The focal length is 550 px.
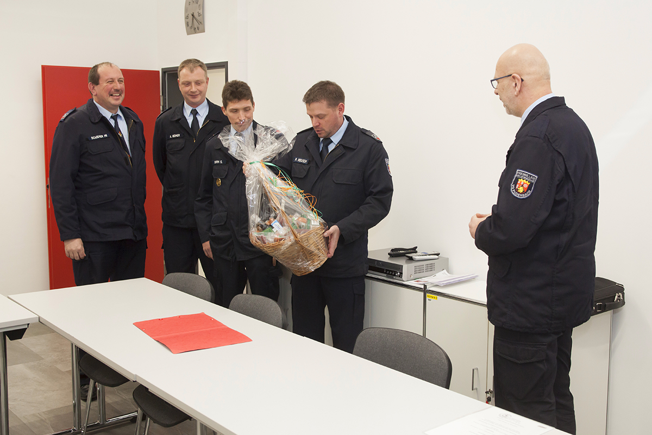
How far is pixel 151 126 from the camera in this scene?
232 inches

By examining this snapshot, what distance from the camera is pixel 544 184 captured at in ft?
6.12

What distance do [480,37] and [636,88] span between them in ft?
3.06

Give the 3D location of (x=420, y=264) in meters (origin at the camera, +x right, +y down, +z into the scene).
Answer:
(0.55, 0.27, 3.21)

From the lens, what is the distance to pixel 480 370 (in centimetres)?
278

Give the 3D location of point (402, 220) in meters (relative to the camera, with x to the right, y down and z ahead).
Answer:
(0.52, 0.02, 3.75)

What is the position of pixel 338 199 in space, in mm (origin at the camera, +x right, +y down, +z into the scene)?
(69, -95, 2992)

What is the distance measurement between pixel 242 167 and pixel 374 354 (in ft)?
5.12

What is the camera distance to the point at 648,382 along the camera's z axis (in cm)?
263

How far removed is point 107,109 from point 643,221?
3.16 m

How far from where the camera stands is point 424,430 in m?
1.41

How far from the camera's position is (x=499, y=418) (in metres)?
1.46

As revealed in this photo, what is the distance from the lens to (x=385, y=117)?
3.79 meters

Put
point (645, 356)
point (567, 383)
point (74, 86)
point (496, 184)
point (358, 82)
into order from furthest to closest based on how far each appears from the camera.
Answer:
1. point (74, 86)
2. point (358, 82)
3. point (496, 184)
4. point (645, 356)
5. point (567, 383)

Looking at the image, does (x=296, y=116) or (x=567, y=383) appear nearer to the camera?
(x=567, y=383)

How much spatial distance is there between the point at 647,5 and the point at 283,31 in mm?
2763

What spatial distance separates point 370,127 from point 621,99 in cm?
166

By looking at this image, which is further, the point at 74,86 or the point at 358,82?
the point at 74,86

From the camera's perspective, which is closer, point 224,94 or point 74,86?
point 224,94

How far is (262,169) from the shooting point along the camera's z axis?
2676 millimetres

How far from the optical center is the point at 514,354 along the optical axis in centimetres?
199

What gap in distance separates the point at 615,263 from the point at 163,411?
7.25 ft

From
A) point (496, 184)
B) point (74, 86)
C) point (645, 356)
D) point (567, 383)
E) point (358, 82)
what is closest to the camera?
point (567, 383)
